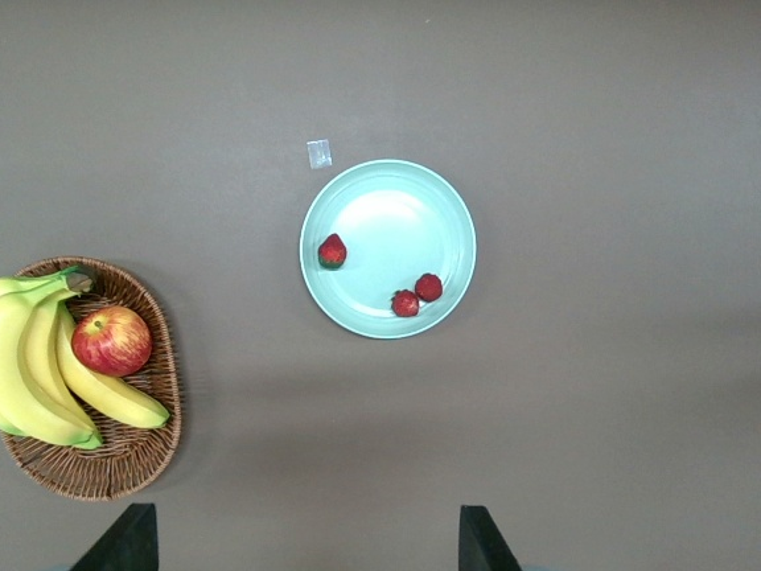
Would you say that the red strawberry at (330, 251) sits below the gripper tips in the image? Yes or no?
no
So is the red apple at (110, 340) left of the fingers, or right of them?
left
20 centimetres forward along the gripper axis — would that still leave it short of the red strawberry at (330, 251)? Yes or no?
yes
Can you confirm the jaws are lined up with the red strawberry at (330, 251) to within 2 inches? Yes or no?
no
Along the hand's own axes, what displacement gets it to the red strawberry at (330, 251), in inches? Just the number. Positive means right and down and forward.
[-0.1, -4.1, 15.9]
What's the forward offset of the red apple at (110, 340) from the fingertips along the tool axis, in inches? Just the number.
14.3
